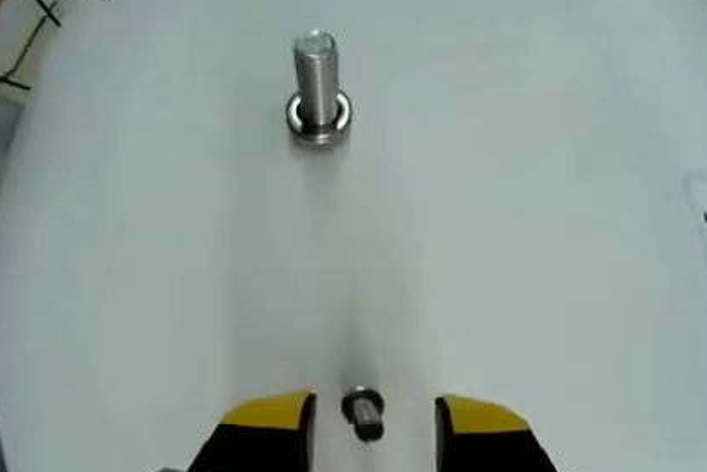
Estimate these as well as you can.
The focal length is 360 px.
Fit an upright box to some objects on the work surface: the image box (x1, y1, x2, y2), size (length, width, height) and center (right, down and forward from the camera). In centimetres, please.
1. large silver bolt: [286, 31, 353, 147]; [3.3, 2.8, 6.7]; [-1.8, -6.6, 16.9] cm

